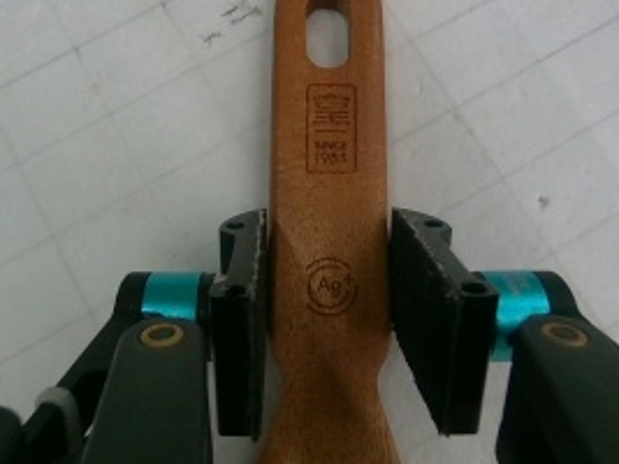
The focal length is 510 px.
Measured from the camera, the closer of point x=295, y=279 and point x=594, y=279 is point x=295, y=279.
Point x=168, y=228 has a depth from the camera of 11.1 centimetres.
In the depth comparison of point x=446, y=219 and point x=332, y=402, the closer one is point x=332, y=402.
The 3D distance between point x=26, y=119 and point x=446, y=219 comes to 10.0 centimetres.
